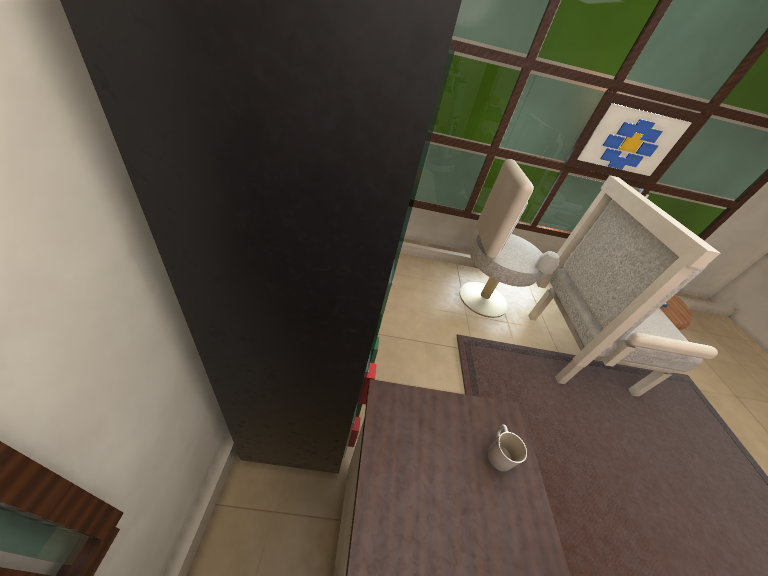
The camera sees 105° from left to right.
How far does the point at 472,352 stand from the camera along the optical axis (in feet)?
8.22

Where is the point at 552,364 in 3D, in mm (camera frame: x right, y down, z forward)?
(1453, 660, 2572)

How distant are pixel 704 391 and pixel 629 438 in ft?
4.05

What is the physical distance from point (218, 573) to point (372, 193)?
5.864 feet

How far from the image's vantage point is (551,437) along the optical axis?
6.807 ft

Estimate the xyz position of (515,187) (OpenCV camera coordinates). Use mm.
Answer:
(930, -711, 2110)

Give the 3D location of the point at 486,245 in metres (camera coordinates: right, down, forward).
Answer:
(0.839, -0.348, 2.442)

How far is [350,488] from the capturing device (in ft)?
4.34

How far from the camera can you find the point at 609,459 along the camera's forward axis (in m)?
2.04

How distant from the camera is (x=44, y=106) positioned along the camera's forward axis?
0.51 meters

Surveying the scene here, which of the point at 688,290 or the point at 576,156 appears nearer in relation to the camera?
the point at 576,156

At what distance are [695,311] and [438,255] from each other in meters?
3.29

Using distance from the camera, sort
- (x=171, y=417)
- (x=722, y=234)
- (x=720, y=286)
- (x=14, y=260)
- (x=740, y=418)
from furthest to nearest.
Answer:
1. (x=720, y=286)
2. (x=722, y=234)
3. (x=740, y=418)
4. (x=171, y=417)
5. (x=14, y=260)

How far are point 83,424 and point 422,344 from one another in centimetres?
207.8

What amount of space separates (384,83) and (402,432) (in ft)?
3.13

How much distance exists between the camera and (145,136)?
0.54m

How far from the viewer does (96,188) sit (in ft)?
2.05

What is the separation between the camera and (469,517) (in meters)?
0.85

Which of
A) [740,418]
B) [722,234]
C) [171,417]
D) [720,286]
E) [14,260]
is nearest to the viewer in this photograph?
[14,260]

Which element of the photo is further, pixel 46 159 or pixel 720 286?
pixel 720 286

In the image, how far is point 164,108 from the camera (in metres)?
0.50

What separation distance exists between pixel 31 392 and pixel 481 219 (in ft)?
8.95

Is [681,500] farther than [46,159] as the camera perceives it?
Yes
